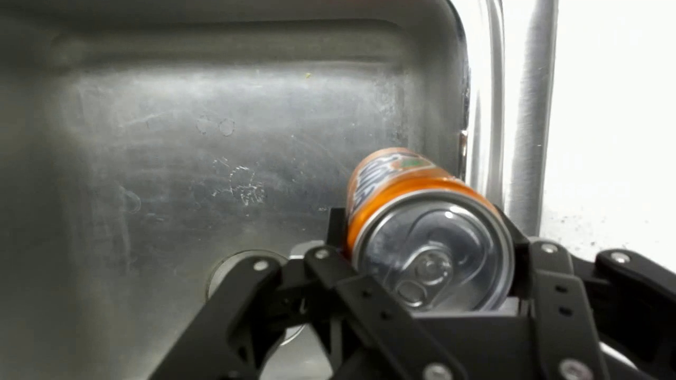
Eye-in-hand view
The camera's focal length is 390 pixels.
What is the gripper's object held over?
The orange can is held over the metal sink.
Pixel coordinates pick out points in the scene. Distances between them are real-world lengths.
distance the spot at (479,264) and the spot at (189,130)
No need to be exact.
~12 inches
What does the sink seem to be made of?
The sink seems to be made of stainless steel.
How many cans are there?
There is one can.
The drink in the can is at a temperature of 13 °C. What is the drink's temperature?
13 °C
